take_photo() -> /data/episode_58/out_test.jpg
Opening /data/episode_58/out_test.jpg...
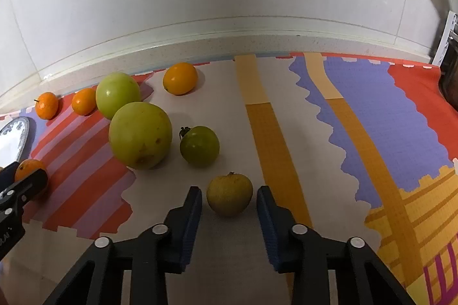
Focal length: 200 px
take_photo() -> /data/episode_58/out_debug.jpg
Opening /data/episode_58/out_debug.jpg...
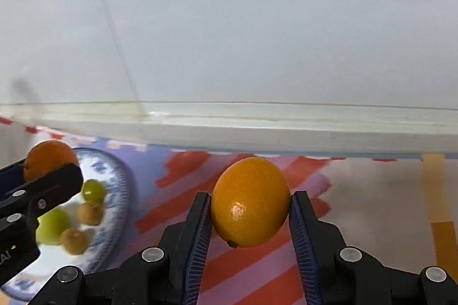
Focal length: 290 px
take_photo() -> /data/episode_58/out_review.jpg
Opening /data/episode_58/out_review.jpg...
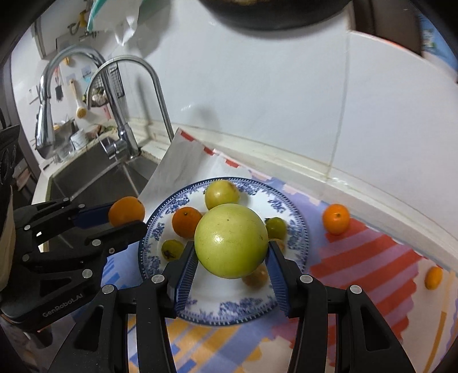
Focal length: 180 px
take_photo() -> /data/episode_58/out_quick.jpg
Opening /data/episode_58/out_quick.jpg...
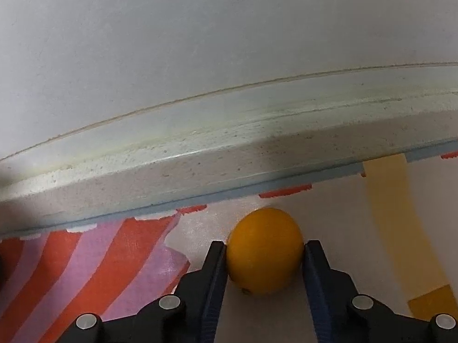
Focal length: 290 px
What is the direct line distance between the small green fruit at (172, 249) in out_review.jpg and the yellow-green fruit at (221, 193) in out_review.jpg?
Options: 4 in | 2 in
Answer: 4 in
